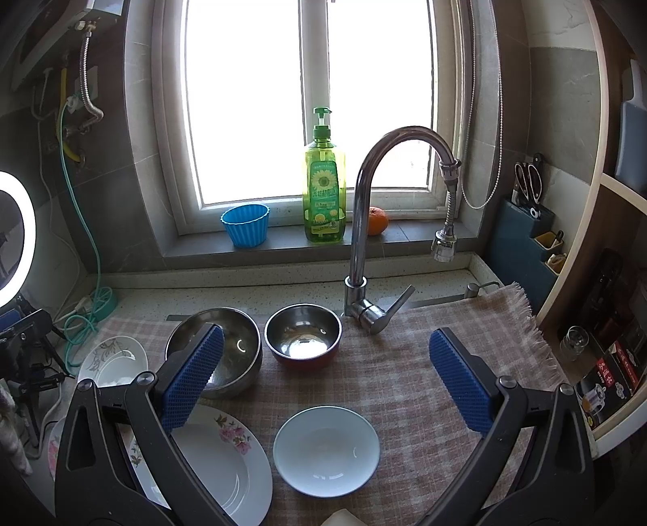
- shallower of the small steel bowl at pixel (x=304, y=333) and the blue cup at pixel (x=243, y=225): small steel bowl
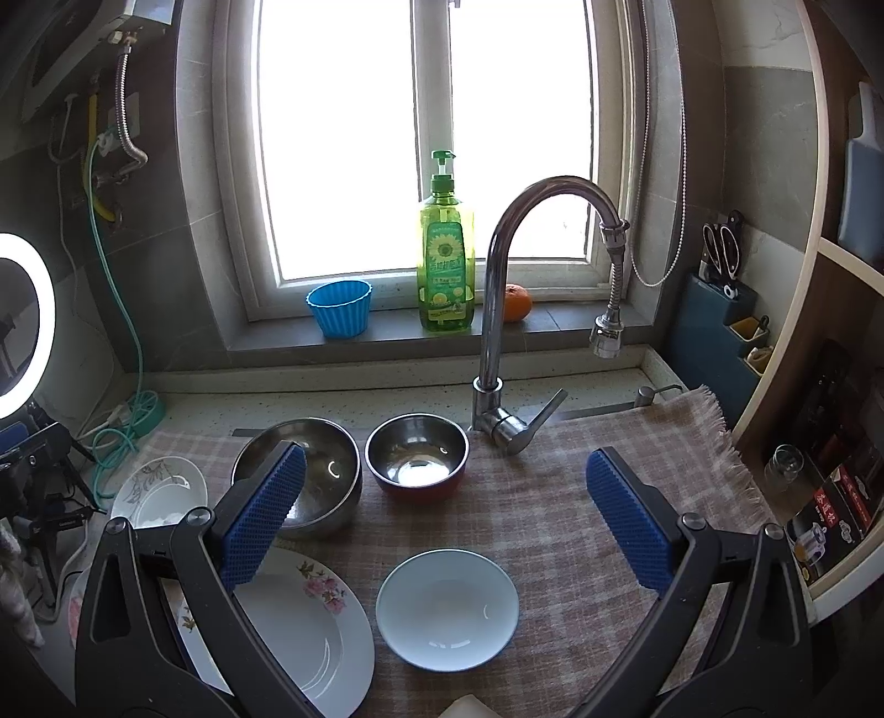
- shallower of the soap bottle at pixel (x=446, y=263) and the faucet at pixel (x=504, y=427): faucet
